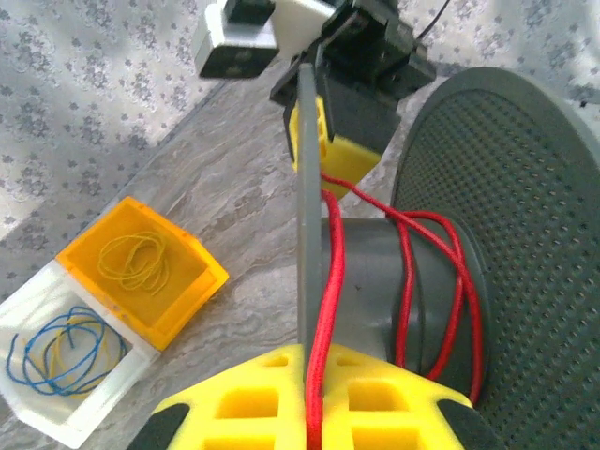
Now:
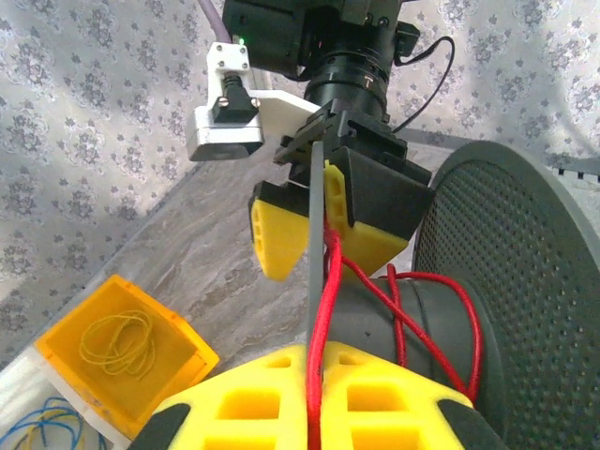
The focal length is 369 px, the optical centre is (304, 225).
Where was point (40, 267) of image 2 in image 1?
[57, 191]
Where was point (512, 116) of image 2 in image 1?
[536, 44]
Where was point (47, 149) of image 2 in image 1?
[55, 70]
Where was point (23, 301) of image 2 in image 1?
[43, 223]
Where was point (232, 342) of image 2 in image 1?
[242, 263]
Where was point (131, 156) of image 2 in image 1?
[140, 83]
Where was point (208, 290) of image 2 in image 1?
[218, 215]
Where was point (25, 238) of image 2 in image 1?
[41, 161]
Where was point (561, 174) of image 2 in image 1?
[582, 107]
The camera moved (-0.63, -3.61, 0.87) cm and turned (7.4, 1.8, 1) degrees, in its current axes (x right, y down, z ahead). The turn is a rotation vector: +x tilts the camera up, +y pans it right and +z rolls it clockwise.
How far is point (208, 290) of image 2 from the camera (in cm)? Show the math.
Same point in image 1: (218, 215)
Lens distortion: small
With the camera's turn undone = (218, 215) rotated by (-7.4, -1.8, -1) degrees = (205, 265)
Disparity in y = 265 - 290 = -25 px
Pixels from centre = 265 - 225 = 40 px
Depth = (focal length * move down - pixels from centre * move ahead) / disparity = (369 * (-3.61) - 40 * 0.87) / (-25) = (-1332.09 - 34.8) / (-25) = -1366.89 / (-25) = 54.7 cm
